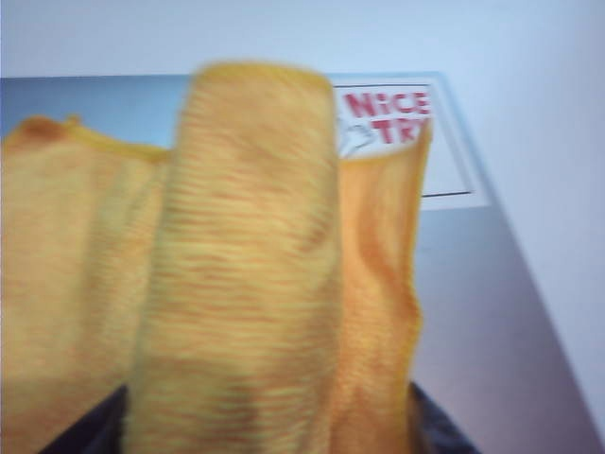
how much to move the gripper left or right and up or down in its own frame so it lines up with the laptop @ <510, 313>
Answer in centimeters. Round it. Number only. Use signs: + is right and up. 10, -4
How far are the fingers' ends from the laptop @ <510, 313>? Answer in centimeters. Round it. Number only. 13
